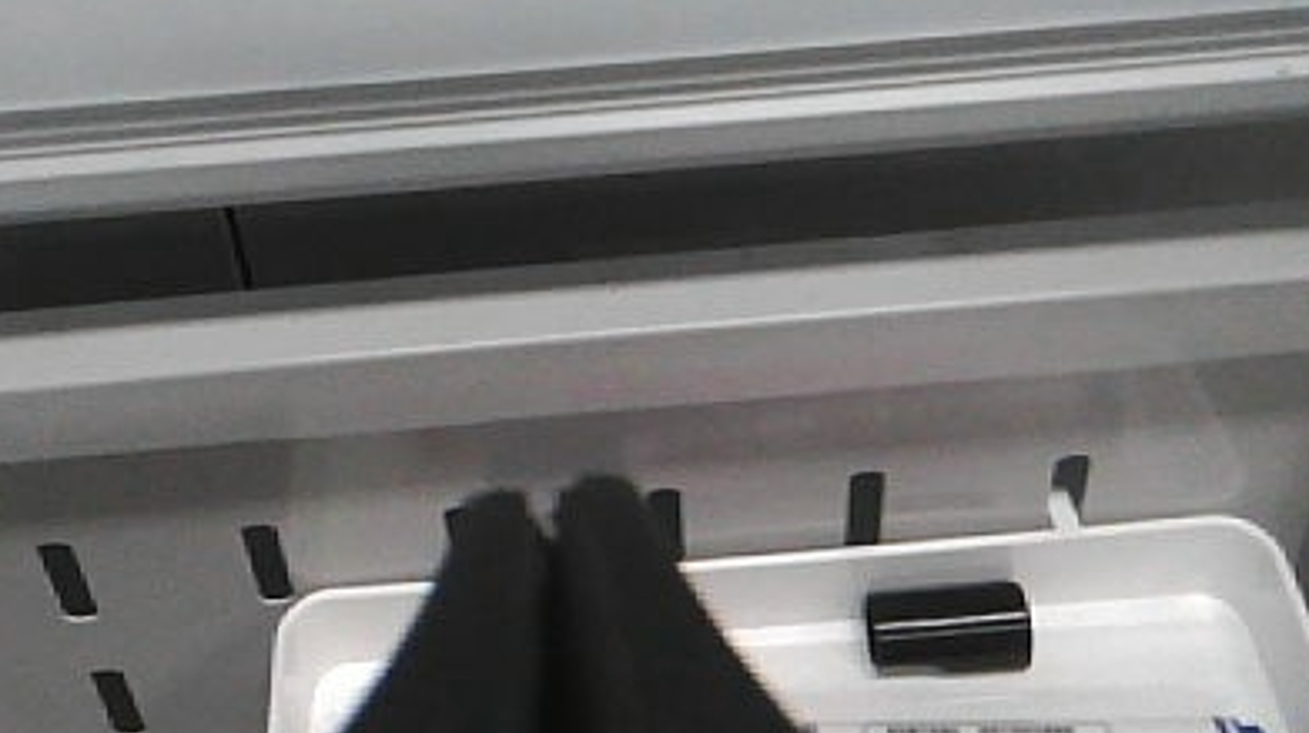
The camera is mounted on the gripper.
Can I get the width of the black cap, in inches? -> In reality, the black cap is 0.8 inches wide.
Give the true size of the black cap along its longest axis. Measure in inches. -> In the real world, the longest dimension of the black cap is about 1.5 inches.
what's the real distance the black cap seen at (952, 630) to the white tray seen at (1290, 617)
Measure in inches. -> The estimated distance from the white tray to the black cap is 2.9 inches.
